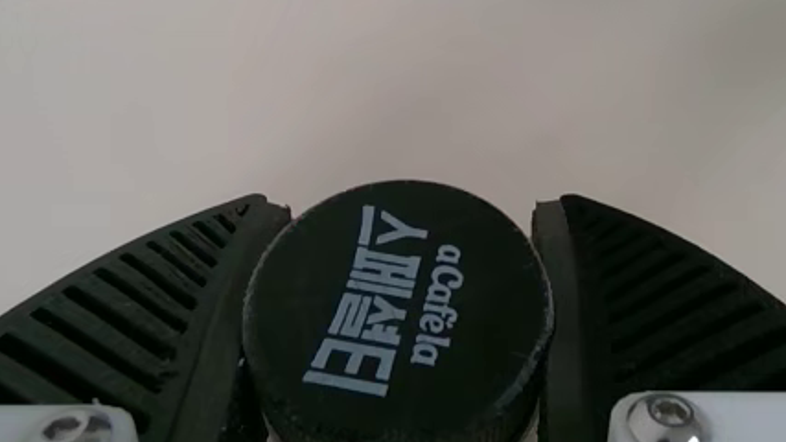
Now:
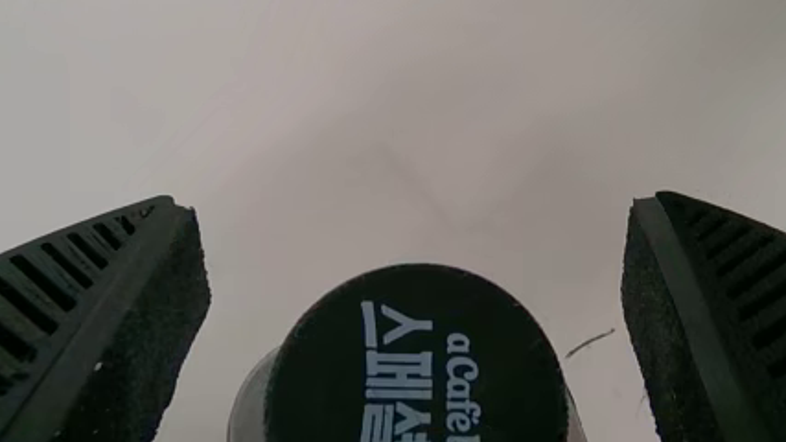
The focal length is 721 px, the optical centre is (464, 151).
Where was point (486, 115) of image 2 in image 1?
[492, 135]
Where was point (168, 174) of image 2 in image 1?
[175, 189]
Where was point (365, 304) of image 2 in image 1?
moved
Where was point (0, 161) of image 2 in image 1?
[4, 173]
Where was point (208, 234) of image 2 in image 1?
hidden
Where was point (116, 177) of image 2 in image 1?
[123, 192]
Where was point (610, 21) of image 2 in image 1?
[611, 44]
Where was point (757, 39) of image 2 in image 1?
[754, 66]
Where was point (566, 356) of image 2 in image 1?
hidden
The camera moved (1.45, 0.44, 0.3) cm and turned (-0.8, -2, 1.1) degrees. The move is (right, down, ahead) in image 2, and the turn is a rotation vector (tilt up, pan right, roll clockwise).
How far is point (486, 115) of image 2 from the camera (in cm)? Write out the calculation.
Same point in image 1: (492, 135)
Lens distortion: small
With the camera's turn undone = (492, 135) rotated by (0.8, 2, -1.1) degrees = (517, 124)
Shift in x = 517 − 486 = 31 px
Pixels from centre = 517 − 464 = 53 px
Depth = (focal length × move right − pixels from centre × move ahead) / shift = (721 × 1.45 − 53 × 0.3) / 31 = (1045.45 − 15.9) / 31 = 1029.55 / 31 = 33.2 cm
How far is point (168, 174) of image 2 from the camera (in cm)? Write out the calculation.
Same point in image 1: (175, 189)
Lens distortion: small
With the camera's turn undone = (175, 189) rotated by (0.8, 2, -1.1) degrees = (205, 184)
Shift in x = 205 − 168 = 37 px
Pixels from centre = 205 − 464 = -259 px
Depth = (focal length × move right − pixels from centre × move ahead) / shift = (721 × 1.45 − (-259) × 0.3) / 37 = (1045.45 − (-77.7)) / 37 = 1123.15 / 37 = 30.4 cm
